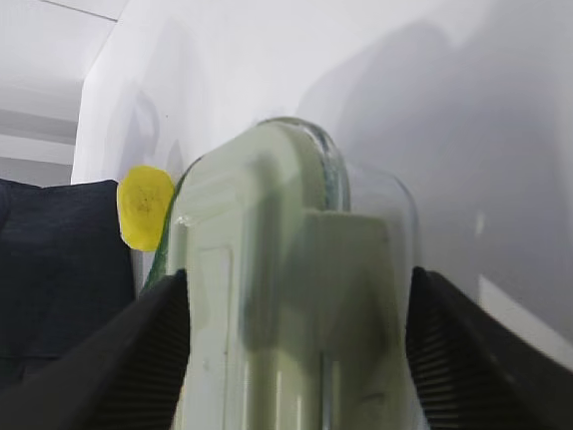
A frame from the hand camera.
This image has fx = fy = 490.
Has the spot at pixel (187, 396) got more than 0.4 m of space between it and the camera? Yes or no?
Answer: No.
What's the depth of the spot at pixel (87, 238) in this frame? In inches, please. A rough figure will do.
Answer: I'd estimate 18 in.
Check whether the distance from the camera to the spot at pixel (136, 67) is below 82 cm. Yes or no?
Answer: Yes.
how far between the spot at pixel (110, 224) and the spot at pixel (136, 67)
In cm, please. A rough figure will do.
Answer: I get 20 cm.
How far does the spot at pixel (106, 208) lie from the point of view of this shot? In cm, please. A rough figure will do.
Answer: 50 cm, roughly.
